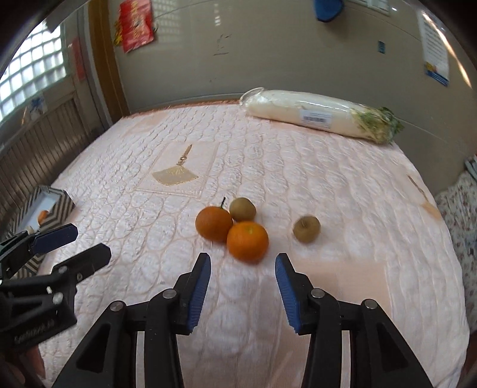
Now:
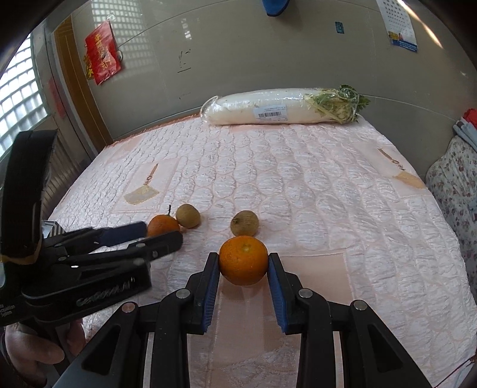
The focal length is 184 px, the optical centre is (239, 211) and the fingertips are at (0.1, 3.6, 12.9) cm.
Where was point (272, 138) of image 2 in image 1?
[316, 143]
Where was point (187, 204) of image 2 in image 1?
[243, 198]
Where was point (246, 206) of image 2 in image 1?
[302, 209]
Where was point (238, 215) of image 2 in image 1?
[305, 219]
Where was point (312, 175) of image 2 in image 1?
[357, 189]
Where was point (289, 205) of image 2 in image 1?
[341, 215]
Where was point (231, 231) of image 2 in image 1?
[292, 234]
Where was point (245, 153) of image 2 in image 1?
[292, 153]
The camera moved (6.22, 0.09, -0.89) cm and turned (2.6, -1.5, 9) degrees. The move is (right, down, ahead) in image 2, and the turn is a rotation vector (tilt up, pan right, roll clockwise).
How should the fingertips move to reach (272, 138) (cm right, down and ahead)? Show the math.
In image 1: (316, 143)
Lens distortion: too large to triangulate
Depth by eye ~ 28.5 cm
Right of the camera ~ 5.5 cm
Down from the camera ~ -12.3 cm
From the fingertips = (right, down, depth) - fingertips = (5.5, -12.3, 28.5) - (0.1, 3.6, 12.9) = (5.4, -15.9, 15.6) cm
Between the fingers? no
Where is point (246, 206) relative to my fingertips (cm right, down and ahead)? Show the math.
In image 1: (302, 209)
Lens distortion: small
With the camera's turn undone = (302, 209) rotated by (-2.6, 1.5, -9) degrees = (307, 207)
Shift in x = 307 - 246 = 61 px
Pixels from centre = 307 - 239 = 68 px
Depth = (focal length * move right - pixels from centre * move ahead) / shift = (184 * 6.22 - 68 * (-0.89)) / 61 = (1144.48 - (-60.52)) / 61 = 1205 / 61 = 19.8 cm
Right of the camera = (x - centre x) * depth / focal length = (246 - 239) * 19.8 / 184 = 0.8 cm
Down from the camera = (y - centre y) * depth / focal length = (206 - 211) * 19.8 / 184 = -0.5 cm
From the fingertips = (right, down, depth) - fingertips = (0.8, -0.5, 19.8) - (0.1, 3.6, 12.9) = (0.7, -4.1, 6.9) cm
Between the fingers? no
